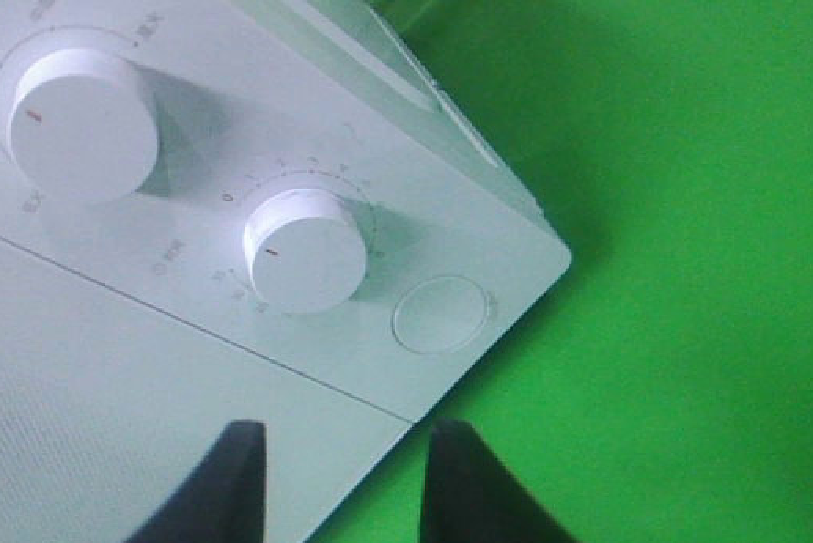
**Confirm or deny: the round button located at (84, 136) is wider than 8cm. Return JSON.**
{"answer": false}

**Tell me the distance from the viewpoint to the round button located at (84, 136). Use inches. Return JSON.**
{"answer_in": 7.9}

